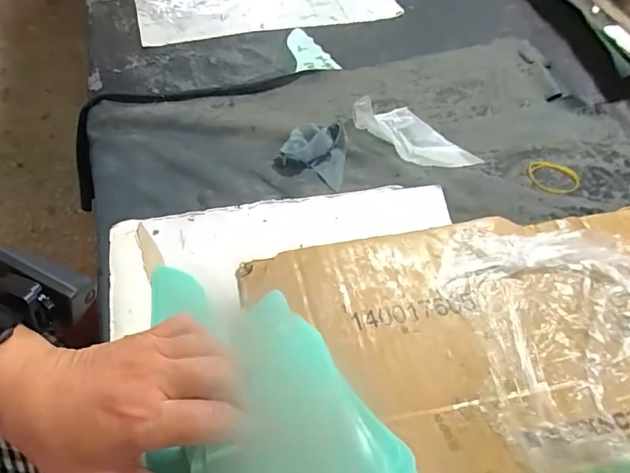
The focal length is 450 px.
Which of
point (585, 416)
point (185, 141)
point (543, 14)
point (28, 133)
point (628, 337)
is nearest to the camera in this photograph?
point (585, 416)

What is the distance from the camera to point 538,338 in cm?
36.3

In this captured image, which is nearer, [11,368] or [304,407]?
[11,368]

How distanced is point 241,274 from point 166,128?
0.179m

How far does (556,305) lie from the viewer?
376mm

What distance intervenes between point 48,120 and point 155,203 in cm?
117.7

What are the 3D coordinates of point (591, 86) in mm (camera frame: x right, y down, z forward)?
(295, -165, 550)

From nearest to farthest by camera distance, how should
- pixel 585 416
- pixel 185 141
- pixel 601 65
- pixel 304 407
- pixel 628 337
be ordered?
pixel 304 407
pixel 585 416
pixel 628 337
pixel 185 141
pixel 601 65

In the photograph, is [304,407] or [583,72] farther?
[583,72]

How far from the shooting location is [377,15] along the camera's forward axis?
0.588m

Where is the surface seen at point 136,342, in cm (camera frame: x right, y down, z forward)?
(-11.2, 6.6, 26.8)

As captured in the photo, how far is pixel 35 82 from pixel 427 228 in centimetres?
153.1

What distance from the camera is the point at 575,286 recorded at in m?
0.387

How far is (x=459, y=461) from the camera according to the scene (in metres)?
0.313

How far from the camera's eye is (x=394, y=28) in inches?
22.73

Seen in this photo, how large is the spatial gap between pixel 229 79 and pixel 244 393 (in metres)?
0.349

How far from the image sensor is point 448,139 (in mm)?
478

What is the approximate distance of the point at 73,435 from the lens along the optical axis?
227 millimetres

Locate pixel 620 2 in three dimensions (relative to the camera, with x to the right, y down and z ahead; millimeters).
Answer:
(330, -260, 561)

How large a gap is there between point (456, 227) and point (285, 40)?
11.74 inches

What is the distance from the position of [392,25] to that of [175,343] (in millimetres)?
488

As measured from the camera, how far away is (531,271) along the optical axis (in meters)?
0.388
